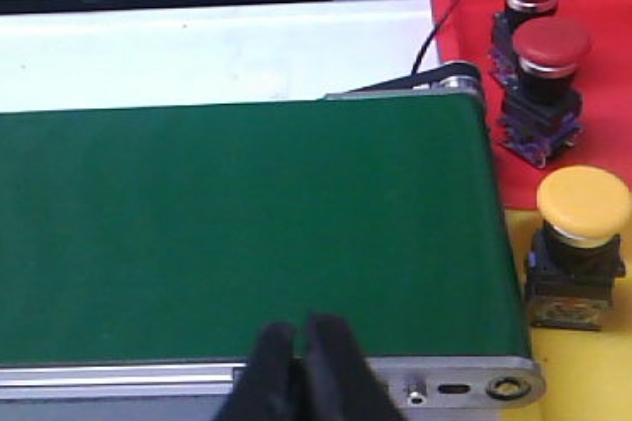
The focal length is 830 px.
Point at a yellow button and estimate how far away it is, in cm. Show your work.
Location: (583, 201)
Edges: (541, 180), (625, 222)
Size in the image = √((625 − 541)² + (222 − 180)²) = 94 px
Real size ≈ 3.7 cm
Distance = focal length × real size ÷ size in the image = 830 × 3.7 ÷ 94 = 32.7 cm
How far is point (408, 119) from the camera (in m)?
0.397
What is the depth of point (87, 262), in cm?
34.9
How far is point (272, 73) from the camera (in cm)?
54.5
